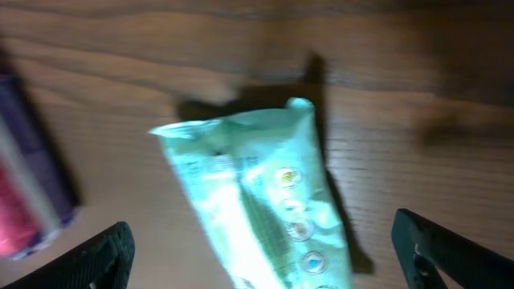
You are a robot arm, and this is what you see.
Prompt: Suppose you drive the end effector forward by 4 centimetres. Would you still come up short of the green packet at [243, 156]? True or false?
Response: false

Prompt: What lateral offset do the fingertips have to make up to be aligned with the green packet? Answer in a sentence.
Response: The left/right displacement of the green packet relative to the tool tip is 0.5 centimetres to the left.

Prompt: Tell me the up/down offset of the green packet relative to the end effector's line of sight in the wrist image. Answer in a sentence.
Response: To line the gripper up with the green packet in its own frame, it must move 1.9 centimetres up.

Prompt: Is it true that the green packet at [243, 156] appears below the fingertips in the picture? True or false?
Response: False.

